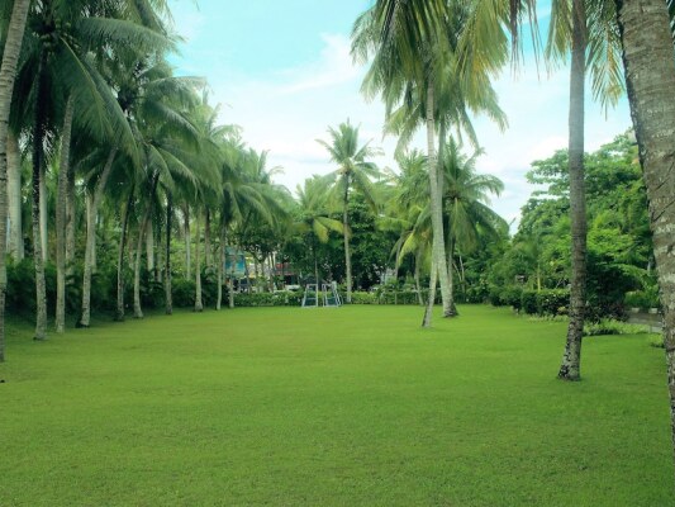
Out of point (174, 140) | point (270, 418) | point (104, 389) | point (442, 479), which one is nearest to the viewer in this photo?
point (442, 479)

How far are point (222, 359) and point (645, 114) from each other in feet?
27.1

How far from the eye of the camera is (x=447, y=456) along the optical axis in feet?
14.6

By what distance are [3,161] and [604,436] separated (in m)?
8.79

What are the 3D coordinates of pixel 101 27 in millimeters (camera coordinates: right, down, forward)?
(-4776, -4584, 13039)

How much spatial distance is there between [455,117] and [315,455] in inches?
762

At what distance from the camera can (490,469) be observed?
4.16 meters

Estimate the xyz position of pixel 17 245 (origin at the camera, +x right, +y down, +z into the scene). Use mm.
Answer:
(-8817, -227, 17615)

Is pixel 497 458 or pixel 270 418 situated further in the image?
pixel 270 418

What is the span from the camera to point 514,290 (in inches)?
974

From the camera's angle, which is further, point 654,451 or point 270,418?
point 270,418

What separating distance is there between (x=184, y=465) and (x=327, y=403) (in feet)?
7.36

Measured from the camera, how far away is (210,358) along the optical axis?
1032 centimetres

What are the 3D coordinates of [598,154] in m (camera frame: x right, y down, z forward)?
(11.24, -4.29, 28.50)

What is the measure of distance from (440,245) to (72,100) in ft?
36.4

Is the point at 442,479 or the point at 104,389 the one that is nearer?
the point at 442,479

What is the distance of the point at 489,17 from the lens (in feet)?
20.8

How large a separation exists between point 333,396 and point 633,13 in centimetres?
477

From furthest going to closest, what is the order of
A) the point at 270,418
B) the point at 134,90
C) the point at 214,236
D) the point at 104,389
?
the point at 214,236 → the point at 134,90 → the point at 104,389 → the point at 270,418

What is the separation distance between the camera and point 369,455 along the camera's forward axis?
4.47 metres

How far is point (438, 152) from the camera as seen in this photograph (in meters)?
22.1

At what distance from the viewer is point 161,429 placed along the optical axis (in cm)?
521

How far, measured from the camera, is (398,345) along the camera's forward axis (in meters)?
12.2
